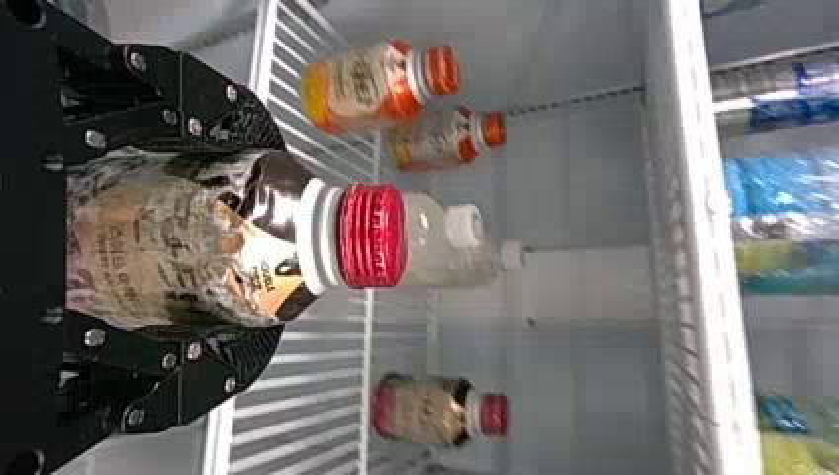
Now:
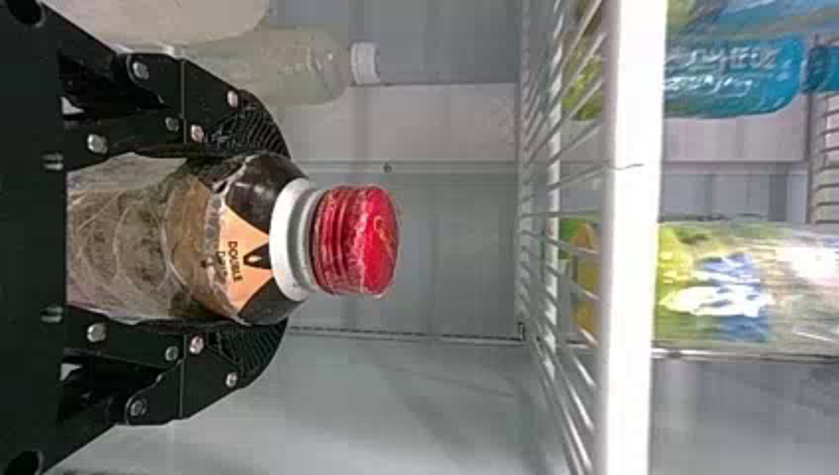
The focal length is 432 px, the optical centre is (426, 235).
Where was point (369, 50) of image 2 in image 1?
[515, 247]
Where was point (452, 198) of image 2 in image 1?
[596, 352]
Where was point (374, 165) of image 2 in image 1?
[519, 320]
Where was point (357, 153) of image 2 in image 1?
[503, 313]
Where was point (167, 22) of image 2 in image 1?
hidden
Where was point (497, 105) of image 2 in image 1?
[634, 267]
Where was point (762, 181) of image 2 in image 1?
out of view
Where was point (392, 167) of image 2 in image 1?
[536, 321]
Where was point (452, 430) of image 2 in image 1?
out of view
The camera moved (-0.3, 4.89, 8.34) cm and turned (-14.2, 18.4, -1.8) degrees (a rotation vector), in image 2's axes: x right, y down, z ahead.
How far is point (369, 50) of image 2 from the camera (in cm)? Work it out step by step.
In image 1: (515, 247)
Lens distortion: small
With the camera's turn undone = (515, 247) rotated by (14.2, -18.4, 1.8) degrees = (376, 139)
Disparity in y = 139 - 50 = 89 px
Pixels from centre = 139 - 235 = -96 px
Depth = (focal length * move down - pixels from centre * move ahead) / disparity = (432 * 4.89 - (-96) * 8.34) / 89 = (2112.48 - (-800.64)) / 89 = 2913.12 / 89 = 32.7 cm
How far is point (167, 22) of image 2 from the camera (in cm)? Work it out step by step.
In image 1: hidden, so can't triangulate
Depth by eye ~ 20.2 cm
